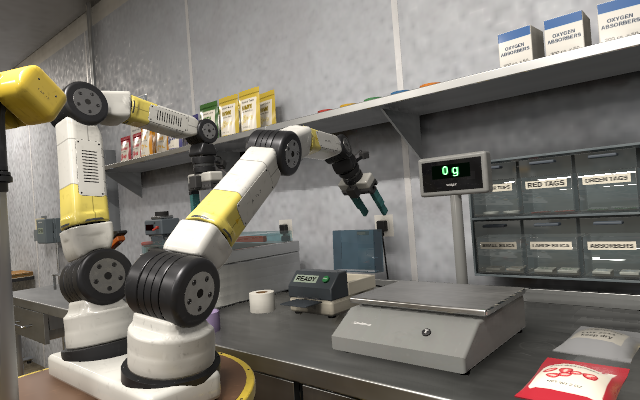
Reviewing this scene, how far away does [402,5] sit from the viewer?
157.5 centimetres

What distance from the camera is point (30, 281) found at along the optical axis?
413.0cm

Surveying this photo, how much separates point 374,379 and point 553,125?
88.6cm

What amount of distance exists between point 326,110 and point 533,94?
64.3 cm

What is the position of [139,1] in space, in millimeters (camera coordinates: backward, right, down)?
(-2708, -1058, -1163)

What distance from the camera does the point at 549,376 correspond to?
0.73 metres

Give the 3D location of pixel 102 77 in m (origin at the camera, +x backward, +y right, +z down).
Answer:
(-3.056, -1.438, -0.810)

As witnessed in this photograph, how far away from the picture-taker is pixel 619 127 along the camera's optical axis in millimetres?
1181

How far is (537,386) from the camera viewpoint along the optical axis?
28.20 inches

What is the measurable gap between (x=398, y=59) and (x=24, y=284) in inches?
164.64

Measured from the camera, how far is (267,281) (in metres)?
1.65

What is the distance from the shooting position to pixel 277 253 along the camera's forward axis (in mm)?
1694

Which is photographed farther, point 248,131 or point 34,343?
point 34,343

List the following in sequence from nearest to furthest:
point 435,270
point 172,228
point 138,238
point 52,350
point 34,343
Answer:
point 435,270, point 172,228, point 138,238, point 52,350, point 34,343

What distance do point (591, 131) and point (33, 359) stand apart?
470.3cm

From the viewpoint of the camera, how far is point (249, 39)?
6.862 feet

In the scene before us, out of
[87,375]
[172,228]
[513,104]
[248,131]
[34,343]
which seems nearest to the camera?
[87,375]

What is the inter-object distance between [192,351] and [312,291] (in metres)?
0.59

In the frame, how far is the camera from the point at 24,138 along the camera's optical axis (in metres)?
4.09

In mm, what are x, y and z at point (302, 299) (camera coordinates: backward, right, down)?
(-1355, -51, 292)

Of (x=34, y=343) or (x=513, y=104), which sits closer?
(x=513, y=104)

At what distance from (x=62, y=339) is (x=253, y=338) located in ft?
10.40

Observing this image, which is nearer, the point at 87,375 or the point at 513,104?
the point at 87,375
